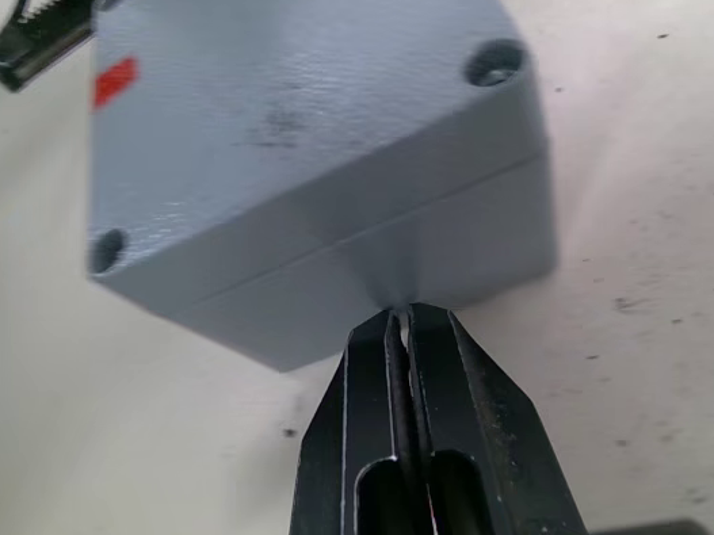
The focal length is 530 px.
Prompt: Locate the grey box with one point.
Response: (x=393, y=255)

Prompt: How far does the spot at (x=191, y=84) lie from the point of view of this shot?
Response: 8.7 cm

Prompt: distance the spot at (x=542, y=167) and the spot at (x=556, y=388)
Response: 4.3 cm

